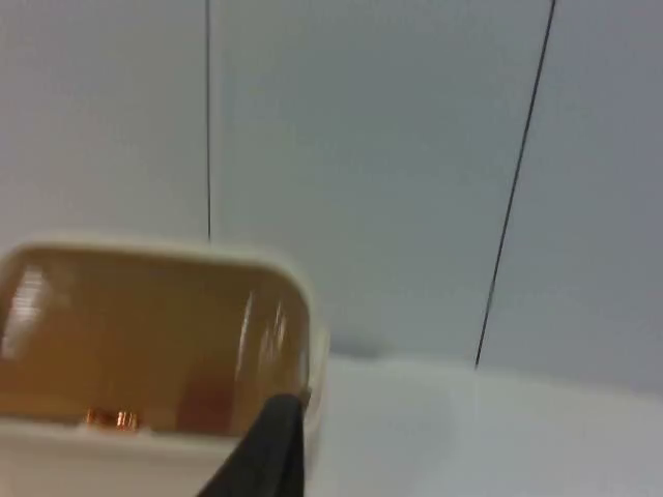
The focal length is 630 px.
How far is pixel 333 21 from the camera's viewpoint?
2.366ft

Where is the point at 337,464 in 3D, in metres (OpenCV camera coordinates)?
(0.008, 0.228, 0.729)

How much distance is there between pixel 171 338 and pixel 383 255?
1.076ft

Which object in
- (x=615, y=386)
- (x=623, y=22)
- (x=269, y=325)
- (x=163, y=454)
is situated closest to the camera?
(x=163, y=454)

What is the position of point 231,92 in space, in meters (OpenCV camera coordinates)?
(-0.122, -0.216, 0.785)

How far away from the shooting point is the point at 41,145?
869 millimetres

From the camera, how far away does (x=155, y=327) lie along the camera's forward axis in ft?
2.057

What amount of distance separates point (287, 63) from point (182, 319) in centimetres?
33.6

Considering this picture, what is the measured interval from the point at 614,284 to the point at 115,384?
60.5 centimetres

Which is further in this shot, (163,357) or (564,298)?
(564,298)

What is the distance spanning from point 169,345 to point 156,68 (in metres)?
0.367

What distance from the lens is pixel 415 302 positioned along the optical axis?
869 mm

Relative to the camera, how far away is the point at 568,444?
0.794 meters

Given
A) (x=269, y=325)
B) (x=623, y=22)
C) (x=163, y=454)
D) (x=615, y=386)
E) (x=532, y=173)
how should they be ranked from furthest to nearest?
(x=615, y=386) > (x=532, y=173) > (x=623, y=22) > (x=269, y=325) > (x=163, y=454)

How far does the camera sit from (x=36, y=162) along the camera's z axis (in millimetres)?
881

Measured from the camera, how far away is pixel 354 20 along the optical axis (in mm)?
716

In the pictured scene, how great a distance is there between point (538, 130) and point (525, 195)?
0.079 m

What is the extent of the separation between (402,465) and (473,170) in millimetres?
361

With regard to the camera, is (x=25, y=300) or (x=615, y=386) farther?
(x=615, y=386)

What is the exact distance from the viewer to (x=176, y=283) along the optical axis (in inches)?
23.98

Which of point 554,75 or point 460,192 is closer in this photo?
point 554,75

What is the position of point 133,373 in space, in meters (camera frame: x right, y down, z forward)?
(-0.201, 0.109, 0.647)

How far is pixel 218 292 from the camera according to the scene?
0.608 metres
